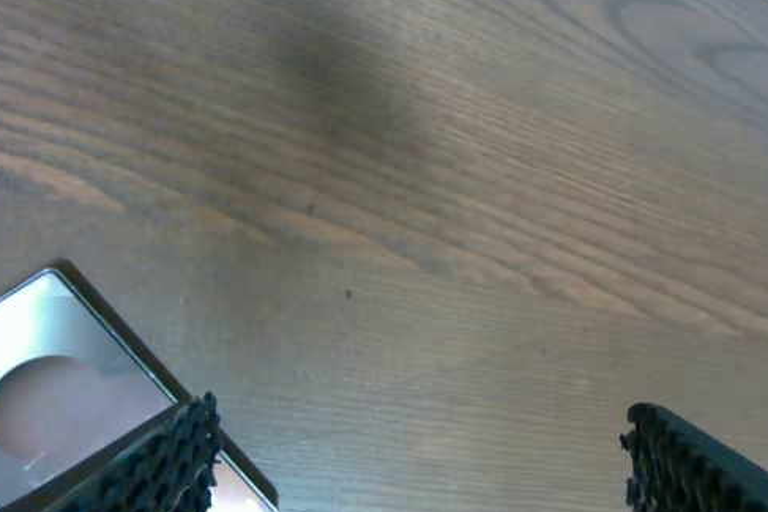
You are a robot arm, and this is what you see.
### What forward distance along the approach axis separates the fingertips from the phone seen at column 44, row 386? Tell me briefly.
10.5 centimeters in the pointing direction.

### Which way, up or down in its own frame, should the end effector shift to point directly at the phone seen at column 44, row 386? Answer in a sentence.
The gripper should go down.

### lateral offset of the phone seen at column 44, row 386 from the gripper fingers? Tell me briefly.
Estimate: 17.4 centimeters left.

